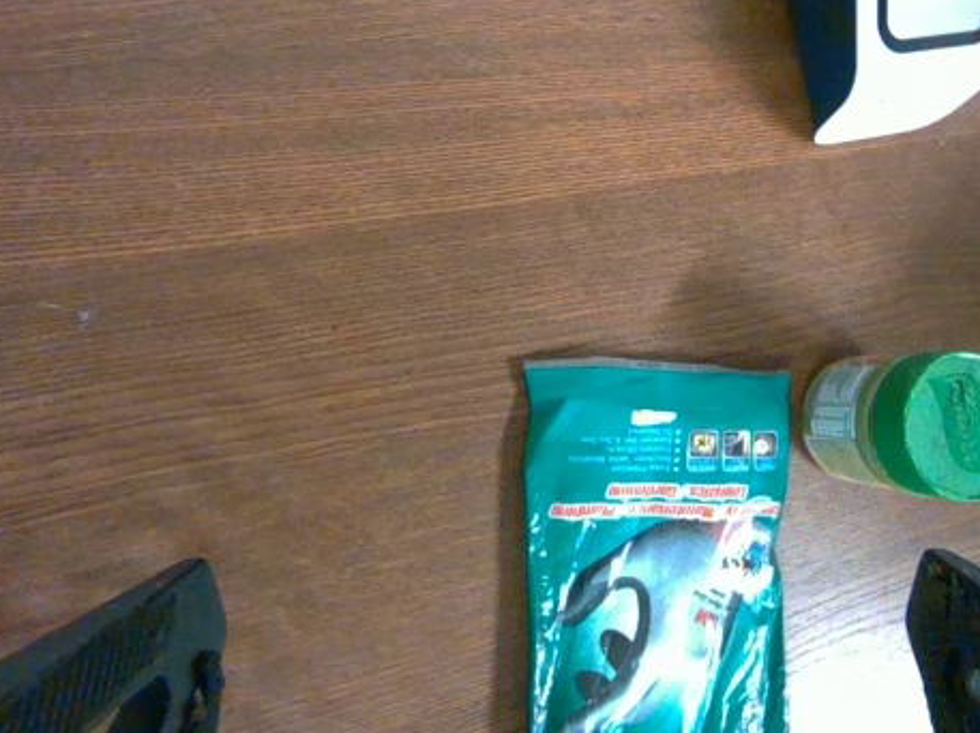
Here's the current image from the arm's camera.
[request] Along the gripper's pointing direction, would the packet located at (x=657, y=440) lie beyond a 0.1 meters advance? Write 1 for yes and 0 for no.
[reply] 1
[request] how far the green-lidded jar from gripper fingers
(Unit: meters)
[reply] 0.253 meters
[request] Estimate how far the packet located at (x=657, y=440) sits to the left or right of the gripper tips. (Unit: meters)
[reply] right 0.042 meters
